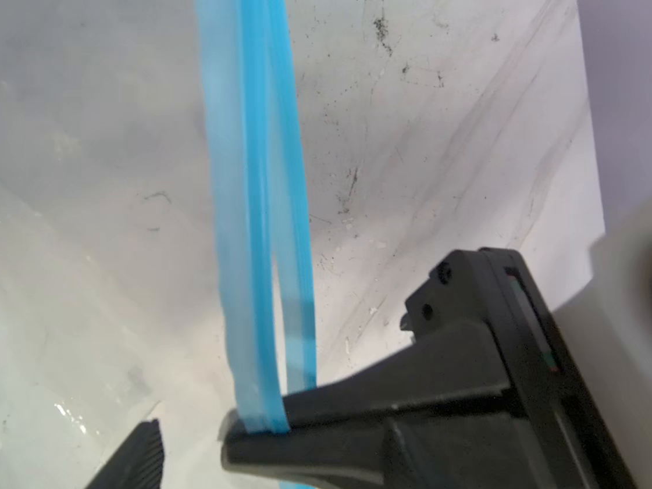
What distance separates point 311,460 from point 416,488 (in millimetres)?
34

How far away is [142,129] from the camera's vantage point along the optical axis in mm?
192

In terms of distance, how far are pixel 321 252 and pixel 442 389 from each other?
165 millimetres

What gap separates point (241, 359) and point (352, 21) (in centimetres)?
25.3

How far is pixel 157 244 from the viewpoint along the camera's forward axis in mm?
201

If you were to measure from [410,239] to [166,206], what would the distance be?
0.199 metres

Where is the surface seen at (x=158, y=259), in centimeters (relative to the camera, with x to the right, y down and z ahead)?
(-9.1, 0.7, 20.2)

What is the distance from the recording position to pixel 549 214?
18.74 inches

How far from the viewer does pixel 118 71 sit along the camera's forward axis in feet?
0.600

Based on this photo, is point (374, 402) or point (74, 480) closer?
point (374, 402)

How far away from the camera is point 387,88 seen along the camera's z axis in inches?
11.98

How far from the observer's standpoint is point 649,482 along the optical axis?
0.369 feet

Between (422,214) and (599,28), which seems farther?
(599,28)

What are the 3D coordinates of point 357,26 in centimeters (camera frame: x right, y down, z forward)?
(2.2, -14.8, 28.2)

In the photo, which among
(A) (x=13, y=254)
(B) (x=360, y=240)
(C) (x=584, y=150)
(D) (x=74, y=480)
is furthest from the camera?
(C) (x=584, y=150)

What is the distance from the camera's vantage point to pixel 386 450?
0.329 feet

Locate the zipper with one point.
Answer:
(259, 182)

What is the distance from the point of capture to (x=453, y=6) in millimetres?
349
